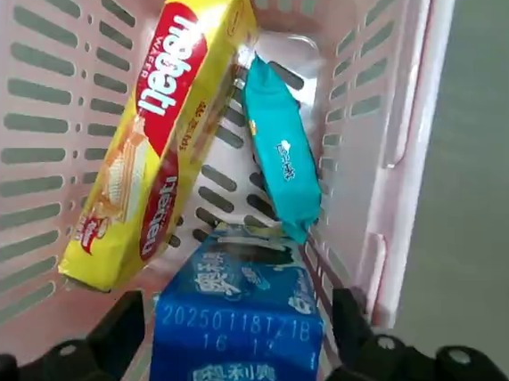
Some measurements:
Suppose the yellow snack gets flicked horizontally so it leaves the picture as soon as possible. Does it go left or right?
left
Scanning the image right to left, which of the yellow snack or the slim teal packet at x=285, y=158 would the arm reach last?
the yellow snack
